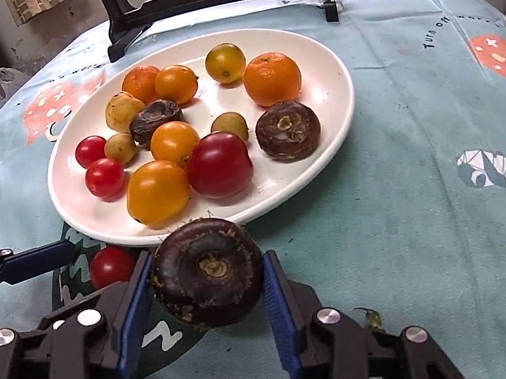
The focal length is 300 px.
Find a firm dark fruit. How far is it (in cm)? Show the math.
Location: (207, 280)
Opposite edges: (154, 257), (261, 287)
Span in pixels = √((261 - 154)² + (287 - 257)²) = 111 px
Physical span ≈ 4.1 cm
Depth = focal length × physical span / span in pixels = 300 × 4.1 / 111 = 11.1 cm
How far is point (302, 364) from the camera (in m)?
0.065
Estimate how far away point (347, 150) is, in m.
0.194
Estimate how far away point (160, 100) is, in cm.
24.8
